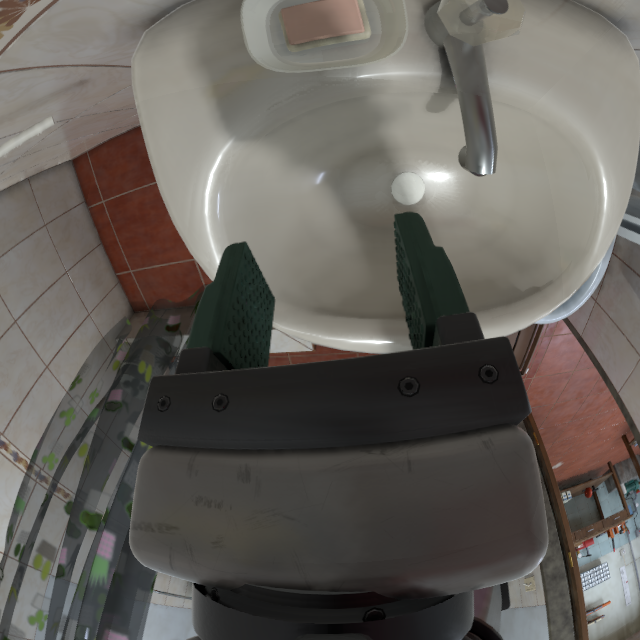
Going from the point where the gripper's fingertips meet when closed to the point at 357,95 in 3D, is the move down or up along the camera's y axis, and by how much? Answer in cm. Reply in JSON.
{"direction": "up", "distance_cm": 14.4}

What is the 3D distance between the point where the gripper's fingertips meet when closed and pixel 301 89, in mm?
150

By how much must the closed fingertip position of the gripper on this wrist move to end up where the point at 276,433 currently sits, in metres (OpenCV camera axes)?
(-0.012, 0.049, -0.067)

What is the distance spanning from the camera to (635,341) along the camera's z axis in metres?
0.61

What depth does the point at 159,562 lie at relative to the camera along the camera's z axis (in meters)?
0.05

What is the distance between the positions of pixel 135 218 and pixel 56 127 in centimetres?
72.5

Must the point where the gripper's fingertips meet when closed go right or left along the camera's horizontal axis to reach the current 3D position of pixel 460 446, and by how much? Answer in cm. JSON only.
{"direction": "right", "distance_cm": 2.4}

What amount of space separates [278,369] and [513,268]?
1.124 feet

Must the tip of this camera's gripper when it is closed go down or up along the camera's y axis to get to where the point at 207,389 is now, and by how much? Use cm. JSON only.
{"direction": "down", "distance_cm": 4.2}

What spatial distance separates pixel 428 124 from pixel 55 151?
0.88 meters

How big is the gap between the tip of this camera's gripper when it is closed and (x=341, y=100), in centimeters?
16.2

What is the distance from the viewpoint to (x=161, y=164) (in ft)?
0.70

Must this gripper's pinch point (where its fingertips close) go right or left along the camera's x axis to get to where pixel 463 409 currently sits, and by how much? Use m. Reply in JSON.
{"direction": "right", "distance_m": 0.026}

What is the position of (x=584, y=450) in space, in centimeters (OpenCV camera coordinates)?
(274.1, 135.2, 218.0)

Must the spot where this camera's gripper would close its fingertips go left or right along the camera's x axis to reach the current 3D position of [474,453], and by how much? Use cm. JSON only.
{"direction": "right", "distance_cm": 2.6}

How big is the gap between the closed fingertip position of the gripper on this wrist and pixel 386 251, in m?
0.25

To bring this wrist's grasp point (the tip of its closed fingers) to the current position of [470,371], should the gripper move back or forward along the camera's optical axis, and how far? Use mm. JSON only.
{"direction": "back", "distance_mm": 69}

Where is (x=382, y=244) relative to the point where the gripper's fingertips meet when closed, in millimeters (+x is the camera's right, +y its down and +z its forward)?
(72, -66, 232)

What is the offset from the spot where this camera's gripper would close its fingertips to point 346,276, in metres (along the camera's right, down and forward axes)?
(0.027, -0.024, 0.220)

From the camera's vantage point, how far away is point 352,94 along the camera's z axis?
0.19m
